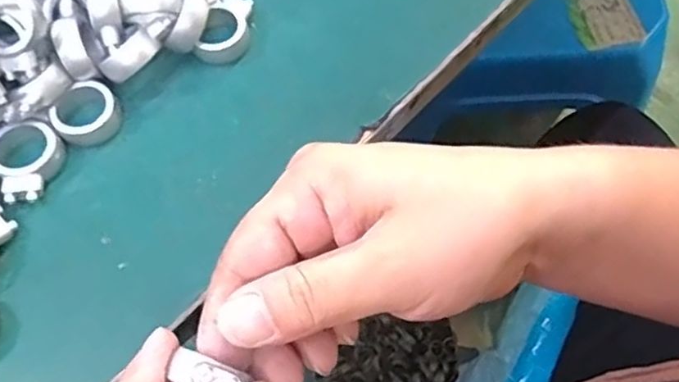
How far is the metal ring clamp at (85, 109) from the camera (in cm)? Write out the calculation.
Edge pixels: (47, 113), (122, 114)
Actual size ~ 3.0 cm
Size in pixels = sqrt((122 - 47)**2 + (114 - 113)**2) = 75 px
Focal length ~ 650 px
Distance = focal length * actual size / size in pixels = 650 * 3.0 / 75 = 26.0 cm
